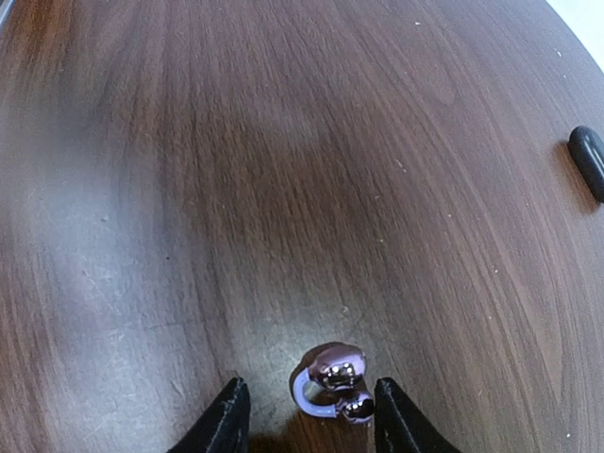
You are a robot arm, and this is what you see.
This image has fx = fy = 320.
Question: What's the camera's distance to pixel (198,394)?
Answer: Pixel (198,394) sits about 0.091 metres away.

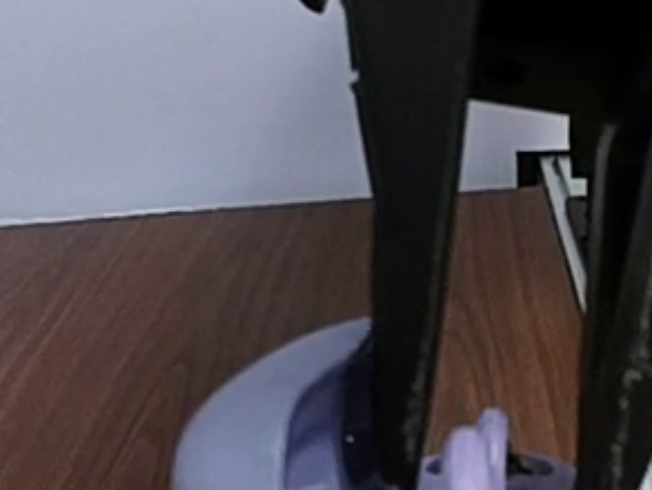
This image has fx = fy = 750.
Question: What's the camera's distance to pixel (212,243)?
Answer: Pixel (212,243) sits about 0.683 metres away.

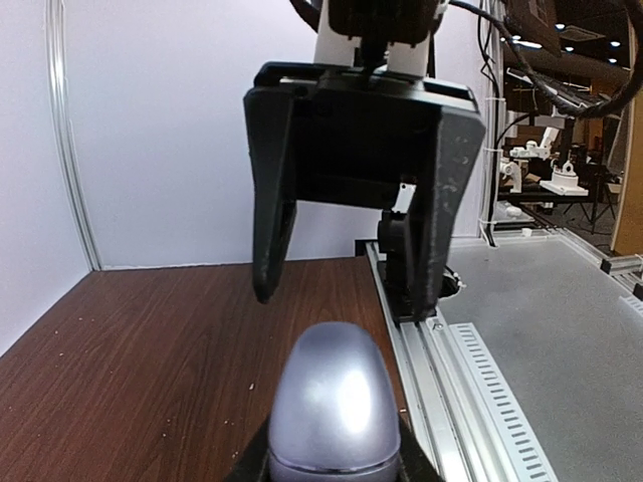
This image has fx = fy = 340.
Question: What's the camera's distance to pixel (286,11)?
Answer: Pixel (286,11) sits about 0.571 metres away.

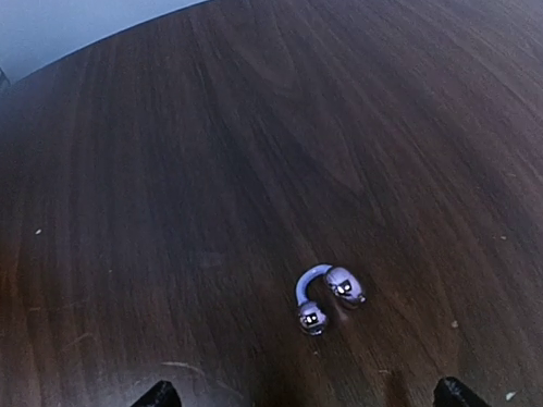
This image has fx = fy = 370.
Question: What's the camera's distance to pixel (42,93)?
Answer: Pixel (42,93) sits about 0.268 metres away.

